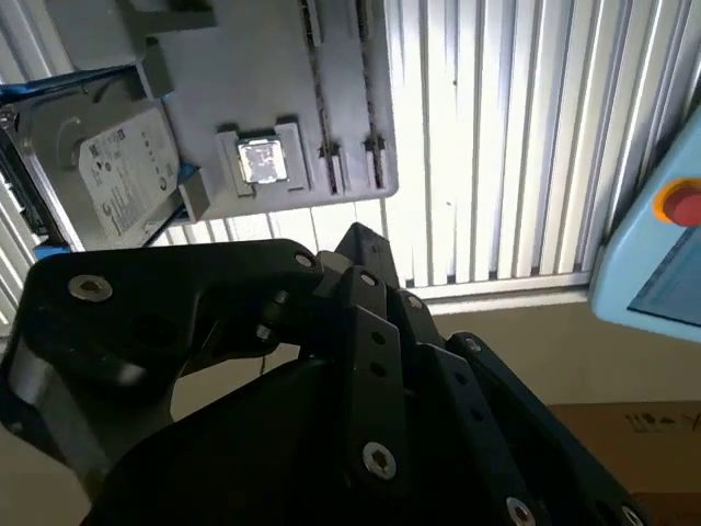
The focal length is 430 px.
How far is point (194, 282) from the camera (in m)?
0.09
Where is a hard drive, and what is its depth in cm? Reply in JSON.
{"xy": [91, 161], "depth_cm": 24.1}
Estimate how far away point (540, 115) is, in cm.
33.7
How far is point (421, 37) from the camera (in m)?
0.31
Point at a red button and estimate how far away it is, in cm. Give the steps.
Pixel: (682, 203)
Endpoints: (682, 186), (682, 225)
Span in the image = 225 - 186 = 39 px
Physical span: about 2.9 cm
Depth = focal length * physical span / span in the image = 430 * 2.9 / 39 = 32.0 cm
